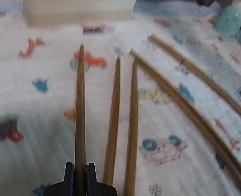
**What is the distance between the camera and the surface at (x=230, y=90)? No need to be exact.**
Roughly 12 in

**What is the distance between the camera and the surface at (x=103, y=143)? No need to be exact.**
Roughly 6 in

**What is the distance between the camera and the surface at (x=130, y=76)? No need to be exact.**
Roughly 9 in

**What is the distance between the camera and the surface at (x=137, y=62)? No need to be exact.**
Roughly 10 in

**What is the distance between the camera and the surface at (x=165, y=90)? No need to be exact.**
Roughly 9 in

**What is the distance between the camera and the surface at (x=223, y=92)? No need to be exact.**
Roughly 11 in

